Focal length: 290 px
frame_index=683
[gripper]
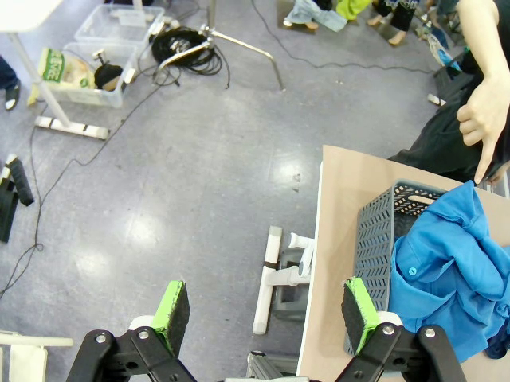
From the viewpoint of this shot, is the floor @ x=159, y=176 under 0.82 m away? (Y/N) N
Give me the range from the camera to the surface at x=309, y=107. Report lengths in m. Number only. 1.63
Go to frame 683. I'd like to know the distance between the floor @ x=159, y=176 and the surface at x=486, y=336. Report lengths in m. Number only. 1.39
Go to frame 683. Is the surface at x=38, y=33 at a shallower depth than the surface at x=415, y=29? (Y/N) Y
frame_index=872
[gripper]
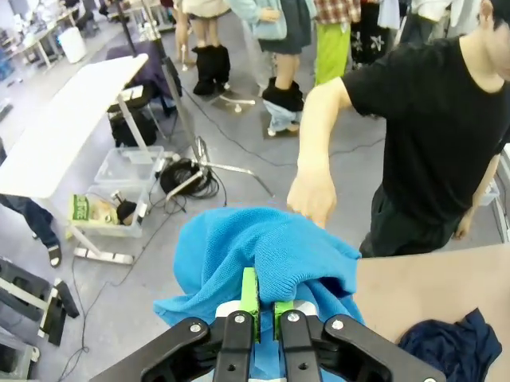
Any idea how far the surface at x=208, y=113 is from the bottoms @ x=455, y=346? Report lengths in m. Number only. 2.52
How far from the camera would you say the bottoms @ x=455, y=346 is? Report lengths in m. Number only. 0.49
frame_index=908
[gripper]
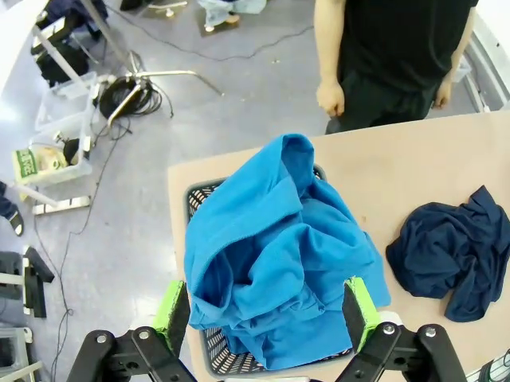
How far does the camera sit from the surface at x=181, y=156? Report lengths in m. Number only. 1.57
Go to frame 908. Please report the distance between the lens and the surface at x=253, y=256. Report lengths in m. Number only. 0.32
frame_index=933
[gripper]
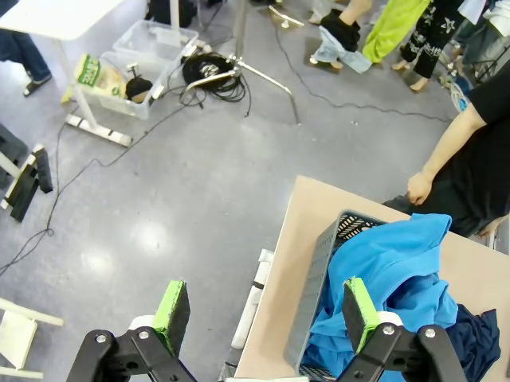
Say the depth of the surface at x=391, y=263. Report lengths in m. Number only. 0.35
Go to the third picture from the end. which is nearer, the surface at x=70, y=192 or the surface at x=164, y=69 surface at x=164, y=69
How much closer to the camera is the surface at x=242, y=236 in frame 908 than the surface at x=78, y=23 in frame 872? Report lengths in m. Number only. 4.60
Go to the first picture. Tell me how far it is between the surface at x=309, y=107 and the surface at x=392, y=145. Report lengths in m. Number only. 0.58
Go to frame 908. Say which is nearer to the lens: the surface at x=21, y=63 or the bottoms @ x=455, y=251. bottoms @ x=455, y=251
